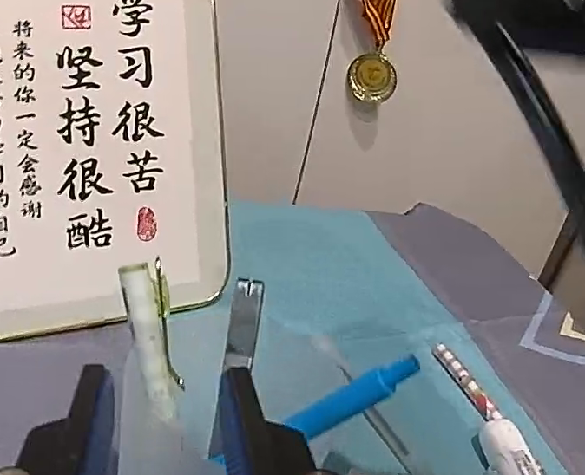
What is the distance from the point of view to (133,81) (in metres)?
0.300

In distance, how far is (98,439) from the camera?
0.091 meters

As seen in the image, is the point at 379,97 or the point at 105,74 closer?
the point at 105,74

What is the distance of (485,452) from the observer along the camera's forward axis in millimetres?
287

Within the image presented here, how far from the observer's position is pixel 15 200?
0.264 meters

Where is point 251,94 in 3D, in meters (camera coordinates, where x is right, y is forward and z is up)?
(-0.046, 0.634, 0.174)

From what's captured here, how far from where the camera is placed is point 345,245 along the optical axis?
1.562 ft

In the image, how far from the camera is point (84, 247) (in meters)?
0.291

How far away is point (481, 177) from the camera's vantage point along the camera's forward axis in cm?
79.9

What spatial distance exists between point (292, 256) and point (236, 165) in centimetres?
27.4

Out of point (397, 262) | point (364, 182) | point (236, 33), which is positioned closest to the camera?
point (397, 262)

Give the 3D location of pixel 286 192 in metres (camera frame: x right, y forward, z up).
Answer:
(-0.007, 0.718, 0.060)

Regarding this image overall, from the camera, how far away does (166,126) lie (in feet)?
1.037

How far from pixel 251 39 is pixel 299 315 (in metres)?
0.370

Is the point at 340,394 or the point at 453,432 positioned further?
the point at 453,432

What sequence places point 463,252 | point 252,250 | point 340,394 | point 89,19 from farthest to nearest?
point 463,252 > point 252,250 > point 89,19 > point 340,394

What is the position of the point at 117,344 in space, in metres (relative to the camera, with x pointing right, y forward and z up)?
(-0.101, 0.295, -0.063)

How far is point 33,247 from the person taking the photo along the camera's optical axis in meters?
0.273

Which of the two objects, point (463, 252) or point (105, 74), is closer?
point (105, 74)

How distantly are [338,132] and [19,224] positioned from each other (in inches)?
19.44

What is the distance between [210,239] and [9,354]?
0.481ft

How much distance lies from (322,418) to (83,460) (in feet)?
0.296

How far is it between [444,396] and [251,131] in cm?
43.1
